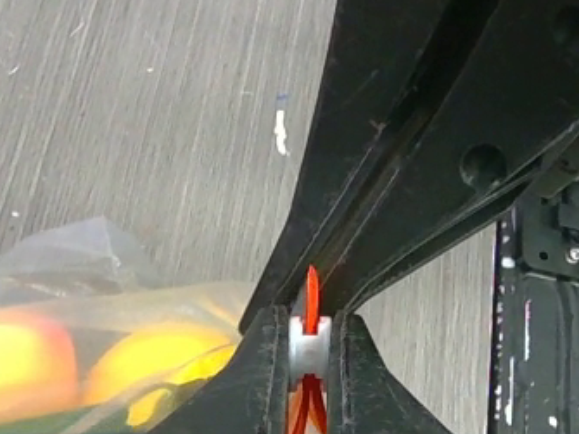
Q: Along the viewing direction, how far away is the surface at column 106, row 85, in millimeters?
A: 430 millimeters
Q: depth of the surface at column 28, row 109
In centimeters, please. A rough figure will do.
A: 41 centimeters
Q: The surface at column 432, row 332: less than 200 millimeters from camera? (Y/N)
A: N
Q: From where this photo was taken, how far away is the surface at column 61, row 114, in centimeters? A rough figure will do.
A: 42 centimeters
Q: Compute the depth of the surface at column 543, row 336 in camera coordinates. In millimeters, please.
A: 418 millimeters
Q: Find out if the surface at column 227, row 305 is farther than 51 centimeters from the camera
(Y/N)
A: N
